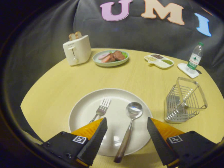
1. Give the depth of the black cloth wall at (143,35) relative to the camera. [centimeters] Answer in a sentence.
Relative to the camera, the black cloth wall at (143,35) sits at a depth of 53.7 cm.
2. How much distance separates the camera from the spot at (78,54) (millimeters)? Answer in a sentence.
The camera sees the spot at (78,54) at a depth of 423 mm.
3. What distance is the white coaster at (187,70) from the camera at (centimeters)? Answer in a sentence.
The white coaster at (187,70) is at a depth of 32.4 cm.
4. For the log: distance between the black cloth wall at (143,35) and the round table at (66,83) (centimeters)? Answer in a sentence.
The direct distance between the black cloth wall at (143,35) and the round table at (66,83) works out to 66.5 cm.
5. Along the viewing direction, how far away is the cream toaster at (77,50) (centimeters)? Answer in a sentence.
The cream toaster at (77,50) appears at a camera distance of 40.2 cm.
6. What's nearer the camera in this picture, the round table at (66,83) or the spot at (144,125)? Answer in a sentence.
Comparing how far the round table at (66,83) and the spot at (144,125) are from the camera, the nearer is the spot at (144,125).
